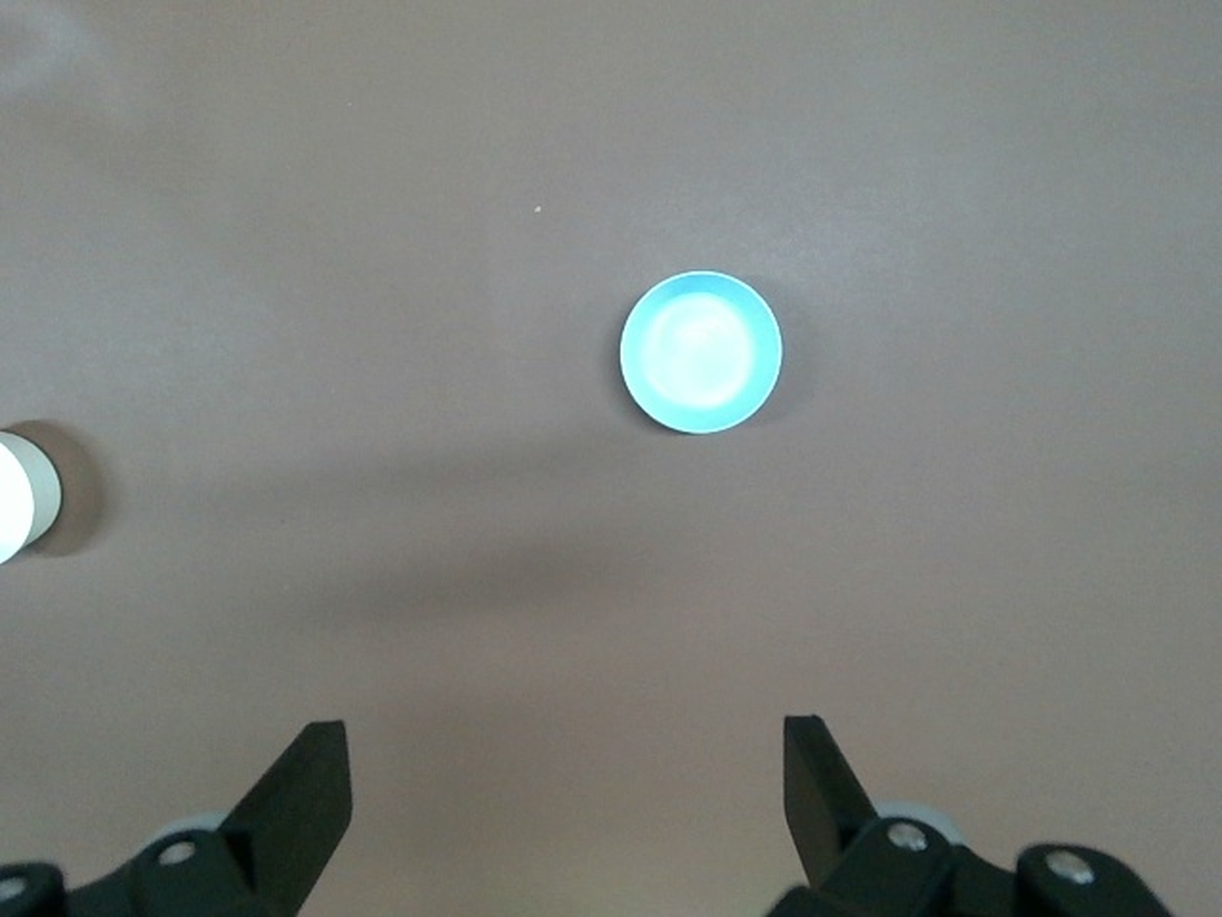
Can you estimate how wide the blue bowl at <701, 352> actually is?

0.126 metres

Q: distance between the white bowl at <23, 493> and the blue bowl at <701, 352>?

0.545 metres

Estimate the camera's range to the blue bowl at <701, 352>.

0.589 metres

